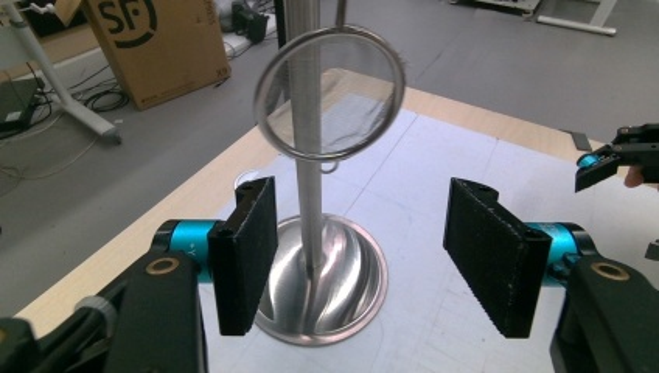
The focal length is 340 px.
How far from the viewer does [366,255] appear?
0.35 meters

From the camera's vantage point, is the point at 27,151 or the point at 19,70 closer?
the point at 27,151

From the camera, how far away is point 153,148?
58.91 inches

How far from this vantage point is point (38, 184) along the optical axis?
133.5cm

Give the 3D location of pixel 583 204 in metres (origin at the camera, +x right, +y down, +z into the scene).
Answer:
(0.311, 0.022, 0.410)

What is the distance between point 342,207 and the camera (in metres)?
0.40

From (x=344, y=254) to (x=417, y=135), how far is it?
0.787 feet

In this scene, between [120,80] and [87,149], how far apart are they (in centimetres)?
39.7

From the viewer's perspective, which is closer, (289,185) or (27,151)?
(289,185)

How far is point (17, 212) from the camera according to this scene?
1.23 metres

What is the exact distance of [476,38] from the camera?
2382mm

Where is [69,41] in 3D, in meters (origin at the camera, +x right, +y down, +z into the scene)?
(-1.632, -0.912, 2.096)

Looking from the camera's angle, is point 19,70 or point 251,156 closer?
point 251,156

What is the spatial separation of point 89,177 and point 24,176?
0.874 ft

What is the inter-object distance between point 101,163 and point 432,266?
5.011 ft

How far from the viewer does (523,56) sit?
2173 mm

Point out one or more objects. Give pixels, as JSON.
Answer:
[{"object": "ring", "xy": [366, 101]}]

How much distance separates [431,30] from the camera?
8.101 feet
